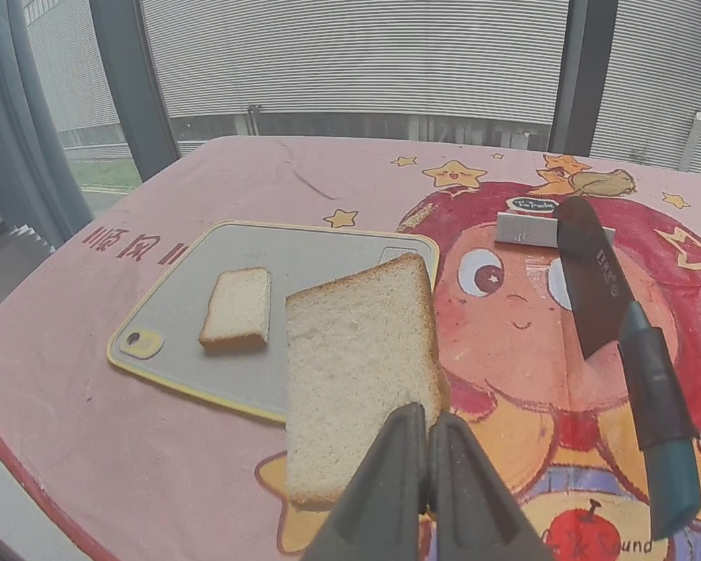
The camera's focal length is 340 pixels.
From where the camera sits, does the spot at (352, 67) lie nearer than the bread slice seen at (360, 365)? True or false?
false
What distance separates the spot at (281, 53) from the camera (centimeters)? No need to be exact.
97 cm from the camera.
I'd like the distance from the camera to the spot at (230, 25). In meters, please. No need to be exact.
Close to 0.99 m.
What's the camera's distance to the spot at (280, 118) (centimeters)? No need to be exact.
I'd say 109 cm.
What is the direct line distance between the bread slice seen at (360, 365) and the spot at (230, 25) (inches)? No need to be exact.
About 52 in apart.
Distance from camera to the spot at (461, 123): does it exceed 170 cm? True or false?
false
